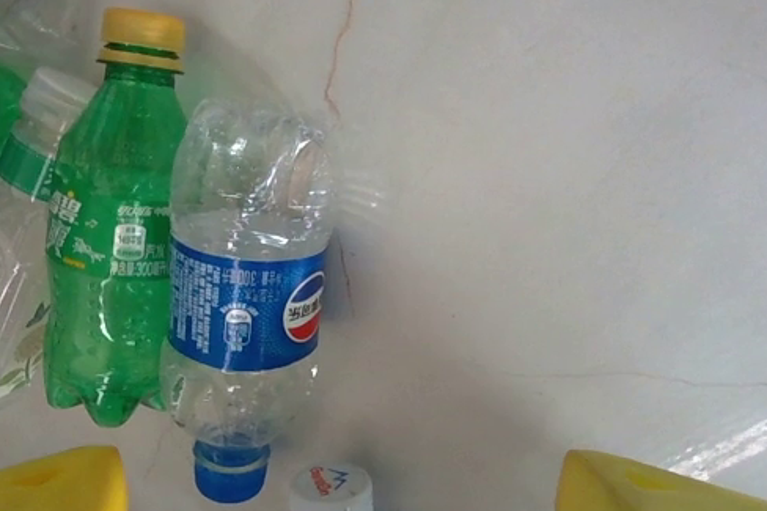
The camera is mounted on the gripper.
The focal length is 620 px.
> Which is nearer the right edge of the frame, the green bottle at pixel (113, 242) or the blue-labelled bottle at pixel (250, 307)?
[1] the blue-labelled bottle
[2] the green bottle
1
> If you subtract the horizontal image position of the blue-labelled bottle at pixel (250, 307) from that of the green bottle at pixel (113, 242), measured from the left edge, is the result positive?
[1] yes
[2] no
2
